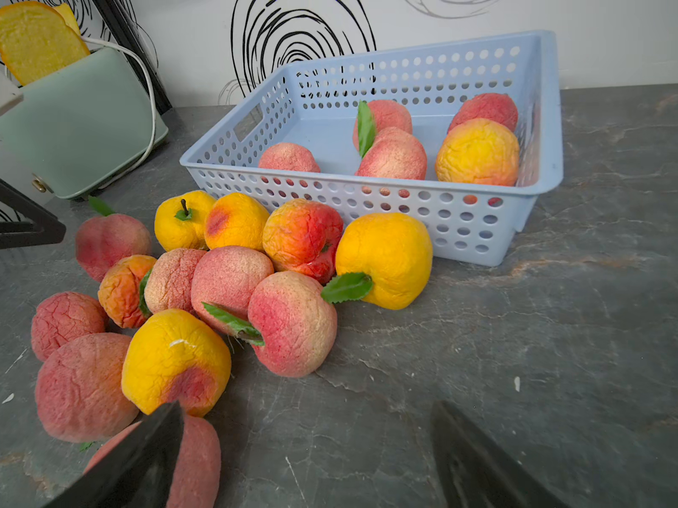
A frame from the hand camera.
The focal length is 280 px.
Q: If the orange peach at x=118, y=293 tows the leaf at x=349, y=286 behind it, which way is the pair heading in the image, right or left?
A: left
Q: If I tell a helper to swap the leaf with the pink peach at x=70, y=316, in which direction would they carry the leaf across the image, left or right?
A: left
